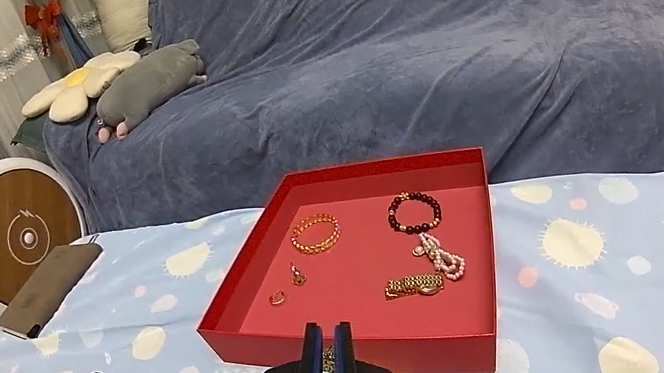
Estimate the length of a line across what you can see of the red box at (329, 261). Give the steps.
True size: about 24.8 cm
Edge pixels: (234, 261), (494, 261)
Apparent size = 494 - 234 = 260 px
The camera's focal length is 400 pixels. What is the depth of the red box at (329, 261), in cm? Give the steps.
Distance = focal length * true size / apparent size = 400 * 24.8 / 260 = 38.2 cm
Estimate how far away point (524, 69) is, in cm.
71.3
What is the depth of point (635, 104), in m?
0.631
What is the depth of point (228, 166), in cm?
100.4
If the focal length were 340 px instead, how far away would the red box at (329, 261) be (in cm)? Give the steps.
Distance = focal length * true size / apparent size = 340 * 24.8 / 260 = 32.4 cm
